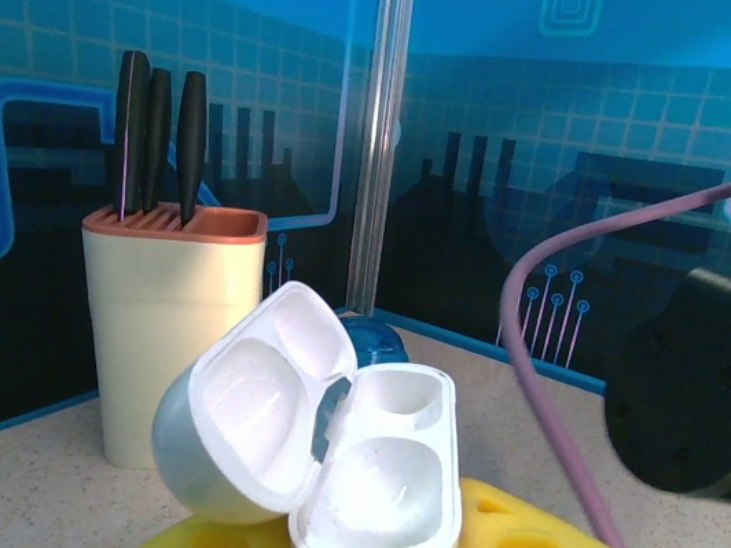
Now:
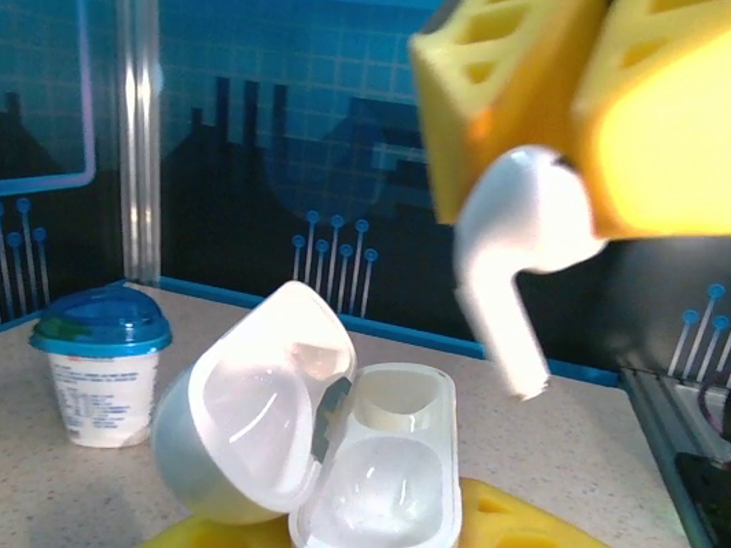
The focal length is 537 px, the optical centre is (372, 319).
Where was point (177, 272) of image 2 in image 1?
[390, 305]
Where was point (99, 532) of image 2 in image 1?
hidden
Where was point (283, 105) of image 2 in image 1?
[510, 158]
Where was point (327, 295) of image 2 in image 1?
[533, 343]
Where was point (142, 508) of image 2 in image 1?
hidden
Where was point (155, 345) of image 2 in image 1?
hidden
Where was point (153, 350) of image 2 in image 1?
hidden
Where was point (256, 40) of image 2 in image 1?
[490, 99]
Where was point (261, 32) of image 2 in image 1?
[496, 92]
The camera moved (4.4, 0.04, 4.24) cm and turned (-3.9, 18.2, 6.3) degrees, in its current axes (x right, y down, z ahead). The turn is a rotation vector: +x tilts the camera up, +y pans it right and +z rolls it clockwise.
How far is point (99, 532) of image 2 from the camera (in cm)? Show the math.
In image 1: hidden, so can't triangulate
Estimated depth ~ 34.9 cm
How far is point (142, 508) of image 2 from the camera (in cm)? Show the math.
In image 1: hidden, so can't triangulate
Estimated depth ~ 37.3 cm
